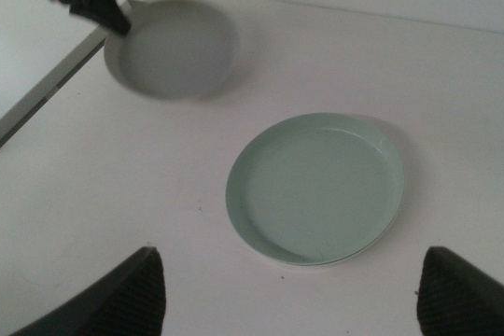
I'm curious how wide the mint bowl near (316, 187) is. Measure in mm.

183 mm

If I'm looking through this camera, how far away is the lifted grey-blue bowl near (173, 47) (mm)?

604 mm

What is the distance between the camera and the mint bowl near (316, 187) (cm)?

45.3 cm

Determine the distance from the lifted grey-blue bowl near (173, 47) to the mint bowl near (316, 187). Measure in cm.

30.9 cm

